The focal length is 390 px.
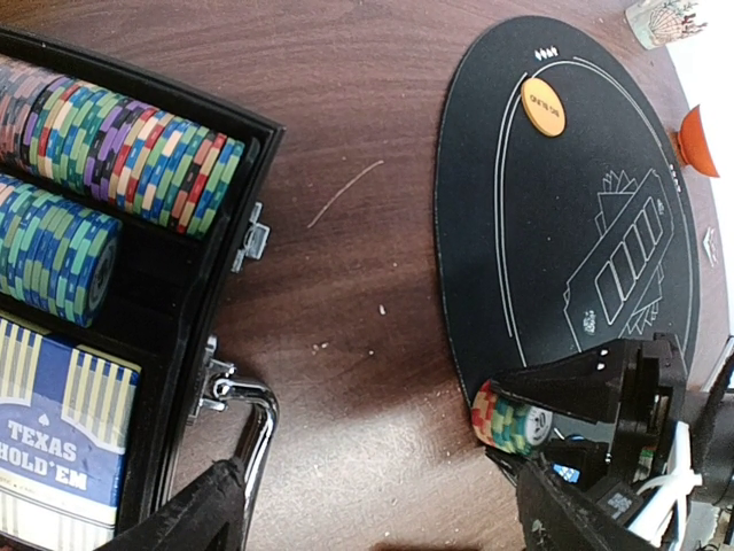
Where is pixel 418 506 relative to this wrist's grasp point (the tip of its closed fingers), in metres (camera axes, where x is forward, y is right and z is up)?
(0.102, 0.022, -0.073)

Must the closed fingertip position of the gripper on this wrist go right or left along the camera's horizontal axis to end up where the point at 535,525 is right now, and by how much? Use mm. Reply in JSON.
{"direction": "right", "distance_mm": 39}

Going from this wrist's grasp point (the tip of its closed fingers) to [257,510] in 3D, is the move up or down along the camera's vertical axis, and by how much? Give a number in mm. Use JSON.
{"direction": "down", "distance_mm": 53}

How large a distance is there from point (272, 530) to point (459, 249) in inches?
7.01

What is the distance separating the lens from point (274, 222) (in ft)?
0.551

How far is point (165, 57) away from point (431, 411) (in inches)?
8.99

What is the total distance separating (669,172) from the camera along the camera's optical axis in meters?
0.388

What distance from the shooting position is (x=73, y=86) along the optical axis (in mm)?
92

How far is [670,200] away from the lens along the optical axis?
0.381 meters

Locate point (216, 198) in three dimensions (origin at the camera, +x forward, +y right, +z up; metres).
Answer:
(0.116, -0.053, 0.029)

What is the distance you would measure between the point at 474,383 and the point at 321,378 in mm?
91

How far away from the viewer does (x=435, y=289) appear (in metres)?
0.205

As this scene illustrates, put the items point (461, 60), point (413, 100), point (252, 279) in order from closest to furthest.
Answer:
point (252, 279), point (413, 100), point (461, 60)

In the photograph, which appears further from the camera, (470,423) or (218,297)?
(470,423)

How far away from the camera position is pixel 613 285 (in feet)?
0.955

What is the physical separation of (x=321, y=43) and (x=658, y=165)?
41.9 centimetres

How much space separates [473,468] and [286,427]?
0.396 feet

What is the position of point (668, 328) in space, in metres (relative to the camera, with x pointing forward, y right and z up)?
(0.354, 0.331, -0.048)

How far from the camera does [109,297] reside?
12.7 centimetres

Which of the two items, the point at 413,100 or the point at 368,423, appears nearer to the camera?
the point at 368,423

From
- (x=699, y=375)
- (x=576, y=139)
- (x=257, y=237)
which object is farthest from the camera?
(x=699, y=375)

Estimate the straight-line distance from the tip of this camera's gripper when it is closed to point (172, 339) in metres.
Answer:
0.081

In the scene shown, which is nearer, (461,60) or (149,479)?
(149,479)

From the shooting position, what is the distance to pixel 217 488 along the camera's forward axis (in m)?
0.077

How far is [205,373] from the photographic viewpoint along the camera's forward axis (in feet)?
0.406

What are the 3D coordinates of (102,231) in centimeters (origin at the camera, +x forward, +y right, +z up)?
(10.0, -8.7, 1.8)

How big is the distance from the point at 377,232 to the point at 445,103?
3.88 inches
